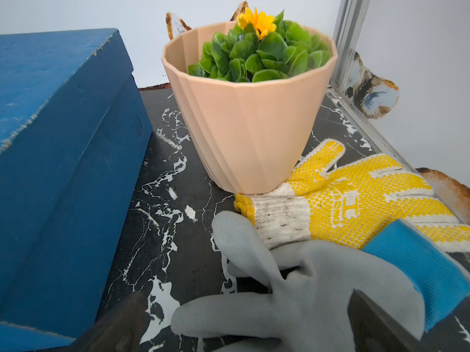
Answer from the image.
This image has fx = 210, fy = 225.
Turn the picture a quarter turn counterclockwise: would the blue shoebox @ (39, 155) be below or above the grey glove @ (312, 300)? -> below
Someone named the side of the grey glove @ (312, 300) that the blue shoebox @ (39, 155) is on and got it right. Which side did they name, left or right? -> left
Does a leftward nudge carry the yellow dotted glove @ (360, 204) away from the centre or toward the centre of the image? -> toward the centre
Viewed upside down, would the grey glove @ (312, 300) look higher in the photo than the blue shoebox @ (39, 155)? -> yes
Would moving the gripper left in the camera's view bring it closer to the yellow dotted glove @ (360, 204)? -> no
